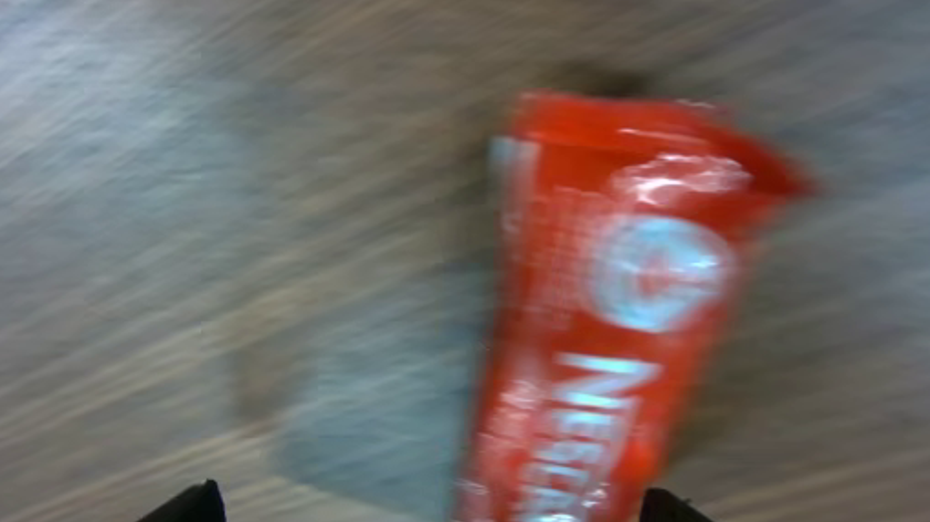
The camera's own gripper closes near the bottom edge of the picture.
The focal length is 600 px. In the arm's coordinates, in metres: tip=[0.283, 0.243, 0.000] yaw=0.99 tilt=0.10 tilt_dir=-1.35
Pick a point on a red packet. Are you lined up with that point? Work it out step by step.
Red packet: at (644, 190)
Going straight down, the gripper lands at: (433, 465)
Error right in the picture ≈ 0.024 m
Error up in the picture ≈ 0.054 m
Picture right, in the arm's axes = (cos(yaw), sin(yaw)) = (cos(0.99), sin(0.99)) = (0.549, 0.836)
Picture up, in the arm's axes = (-sin(yaw), cos(yaw)) = (-0.836, 0.549)
Move = error right × picture right + error up × picture up = 0.024 × (0.549, 0.836) + 0.054 × (-0.836, 0.549) = (-0.032, 0.050) m
Target = tip + move = (0.283, 0.243) + (-0.032, 0.050) = (0.251, 0.293) m
Length of the move = √((-0.032)² + 0.050²) = 0.059 m
Lined up (within 0.02 m)? 0.059 ≥ 0.02, so no
